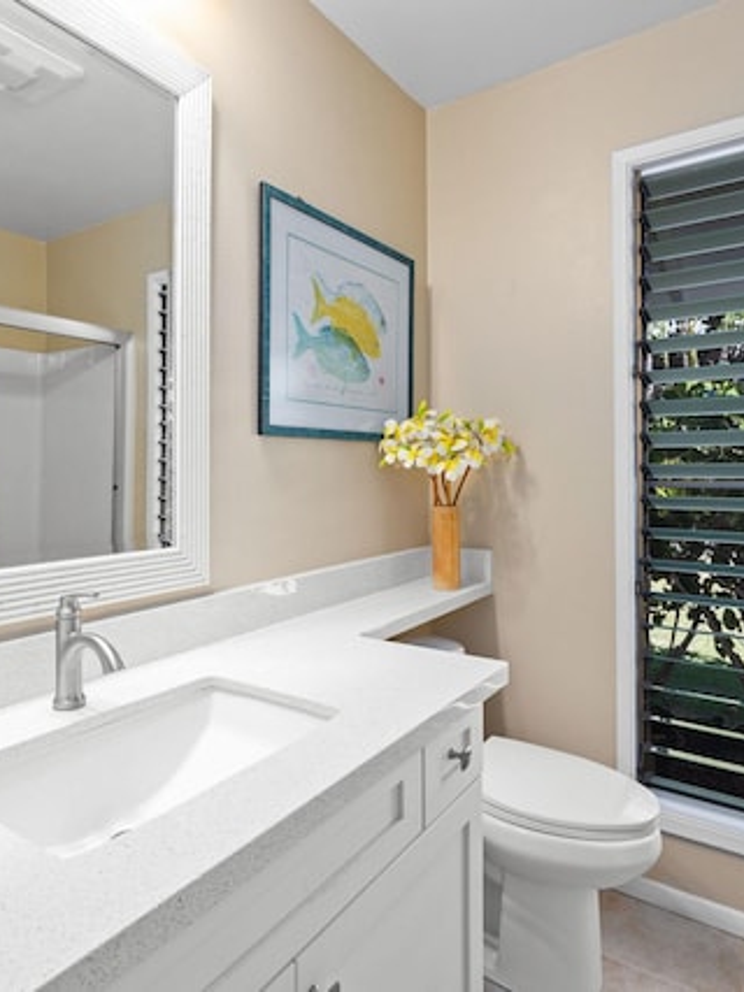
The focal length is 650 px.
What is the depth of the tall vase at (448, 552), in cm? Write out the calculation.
Opposite edges: (445, 504), (446, 590)
True size ~ 25.7 cm
Apparent size = sqrt((446 - 445)**2 + (590 - 504)**2) = 86 px
Depth = focal length * true size / apparent size = 650 * 25.7 / 86 = 194.2 cm
